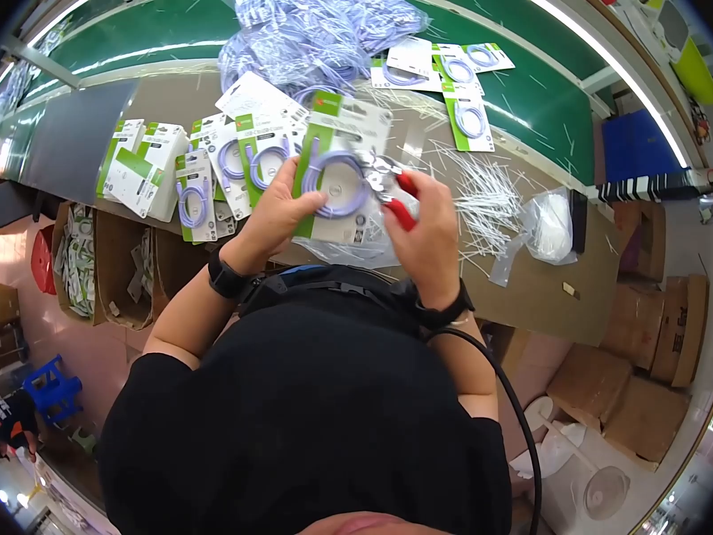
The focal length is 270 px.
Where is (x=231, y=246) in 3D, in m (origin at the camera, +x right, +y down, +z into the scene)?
(-0.135, -0.023, 0.274)

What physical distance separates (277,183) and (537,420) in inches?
79.51

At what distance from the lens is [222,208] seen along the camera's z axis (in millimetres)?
477

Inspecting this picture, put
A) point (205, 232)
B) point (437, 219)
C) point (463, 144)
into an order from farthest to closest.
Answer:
point (463, 144), point (205, 232), point (437, 219)

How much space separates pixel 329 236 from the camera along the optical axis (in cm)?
33.5

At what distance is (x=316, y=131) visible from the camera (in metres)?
0.284

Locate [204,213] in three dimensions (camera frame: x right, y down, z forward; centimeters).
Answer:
(-28.5, -10.3, 44.9)

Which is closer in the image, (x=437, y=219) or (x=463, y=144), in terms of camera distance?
(x=437, y=219)

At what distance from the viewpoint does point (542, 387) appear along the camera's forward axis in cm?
130.6

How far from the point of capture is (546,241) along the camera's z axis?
548 millimetres

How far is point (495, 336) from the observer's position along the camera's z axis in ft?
3.644

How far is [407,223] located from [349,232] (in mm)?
93

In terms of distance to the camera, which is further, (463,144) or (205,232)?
(463,144)

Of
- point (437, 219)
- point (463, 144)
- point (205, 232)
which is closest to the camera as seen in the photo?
point (437, 219)

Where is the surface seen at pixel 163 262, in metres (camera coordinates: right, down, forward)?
(-0.660, -0.019, 0.765)

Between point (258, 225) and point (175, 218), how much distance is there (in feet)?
1.261

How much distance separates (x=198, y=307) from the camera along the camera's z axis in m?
0.268

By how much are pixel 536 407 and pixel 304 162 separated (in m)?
1.934

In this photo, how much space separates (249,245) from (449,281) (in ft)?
0.703

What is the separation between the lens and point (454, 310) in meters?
0.296

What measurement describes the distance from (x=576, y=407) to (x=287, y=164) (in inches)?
78.98

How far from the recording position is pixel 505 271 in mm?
556
